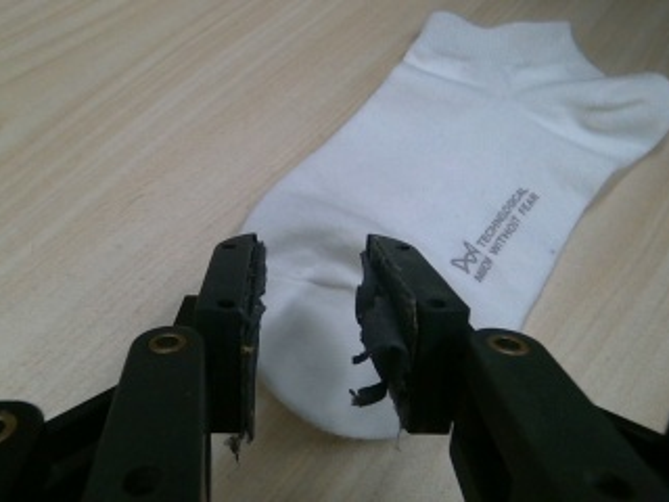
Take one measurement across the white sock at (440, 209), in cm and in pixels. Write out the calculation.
True size ≈ 8.3 cm
Edges: (347, 123), (536, 298)
Size in the image = √((536 - 347)² + (298 - 123)²) = 258 px
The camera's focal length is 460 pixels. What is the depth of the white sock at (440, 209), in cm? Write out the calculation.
Distance from the camera = focal length · true size / size in the image = 460 · 8.3 / 258 = 14.8 cm
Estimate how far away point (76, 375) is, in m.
0.12
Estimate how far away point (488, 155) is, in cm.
15.9
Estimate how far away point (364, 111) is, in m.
0.16
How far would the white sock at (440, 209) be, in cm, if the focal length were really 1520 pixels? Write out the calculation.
Distance from the camera = focal length · true size / size in the image = 1520 · 8.3 / 258 = 48.9 cm
